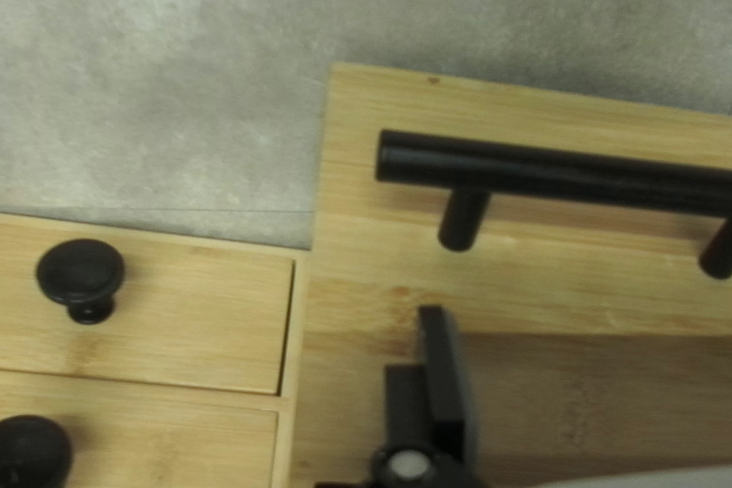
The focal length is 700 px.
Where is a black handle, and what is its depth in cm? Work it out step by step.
Location: (83, 262)
Edges: (52, 247), (113, 301)
Apparent size = √((113 - 52)² + (301 - 247)²) = 81 px
True size ≈ 3.1 cm
Depth = focal length × true size / apparent size = 700 × 3.1 / 81 = 26.8 cm
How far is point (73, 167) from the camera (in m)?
0.287
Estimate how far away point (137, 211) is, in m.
0.303
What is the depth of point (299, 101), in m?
0.259
